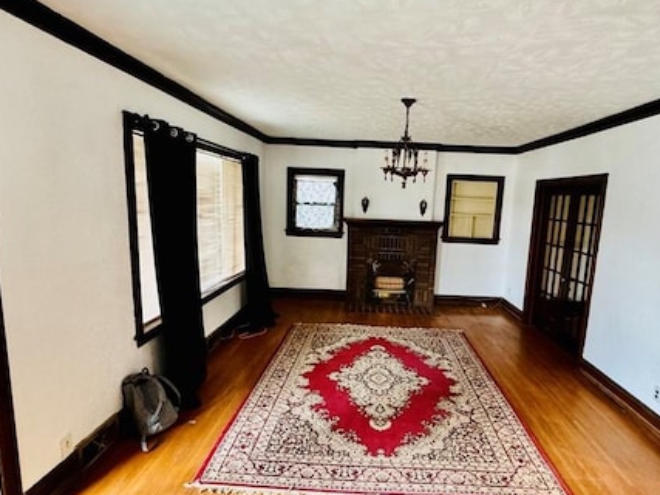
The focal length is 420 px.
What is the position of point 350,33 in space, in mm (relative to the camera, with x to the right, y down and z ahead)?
(109, -1033, 2088)

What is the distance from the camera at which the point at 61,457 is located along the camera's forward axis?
7.38ft

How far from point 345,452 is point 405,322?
287 cm

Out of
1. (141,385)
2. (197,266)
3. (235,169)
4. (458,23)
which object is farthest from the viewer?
(235,169)

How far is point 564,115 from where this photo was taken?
11.9 feet

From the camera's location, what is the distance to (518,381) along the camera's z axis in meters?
3.63

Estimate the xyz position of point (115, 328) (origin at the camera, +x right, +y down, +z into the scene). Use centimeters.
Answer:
(-130, 50, 268)

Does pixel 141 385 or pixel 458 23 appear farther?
pixel 141 385

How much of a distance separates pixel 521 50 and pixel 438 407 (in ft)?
8.05

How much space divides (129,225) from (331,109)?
6.65 ft

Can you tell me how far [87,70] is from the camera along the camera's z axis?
2414 millimetres

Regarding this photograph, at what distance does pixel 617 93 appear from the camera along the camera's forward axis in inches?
113

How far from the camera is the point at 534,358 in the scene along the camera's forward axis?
4174 millimetres

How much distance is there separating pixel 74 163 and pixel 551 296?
479 cm

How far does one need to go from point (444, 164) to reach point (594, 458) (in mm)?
4319

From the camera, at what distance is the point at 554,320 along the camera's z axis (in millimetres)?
4694

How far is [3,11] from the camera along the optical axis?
74.2 inches

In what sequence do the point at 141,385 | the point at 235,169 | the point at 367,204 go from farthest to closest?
1. the point at 367,204
2. the point at 235,169
3. the point at 141,385

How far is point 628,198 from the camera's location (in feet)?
11.0

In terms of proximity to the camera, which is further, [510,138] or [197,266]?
[510,138]

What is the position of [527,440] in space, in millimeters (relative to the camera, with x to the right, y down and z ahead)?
(1343, 1303, 2705)

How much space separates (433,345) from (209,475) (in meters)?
2.74

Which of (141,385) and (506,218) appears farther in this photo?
(506,218)
